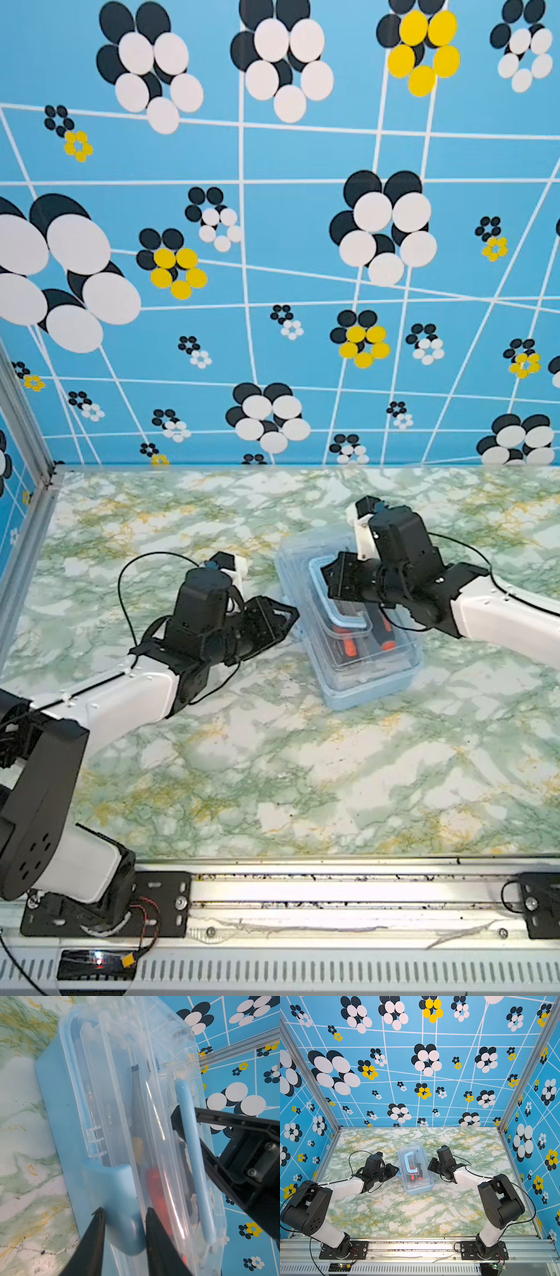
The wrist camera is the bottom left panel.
what move, relative to the hand itself, reaches the blue latch located at 116,1188

0 cm left, 2 cm up and 0 cm back in the gripper frame.

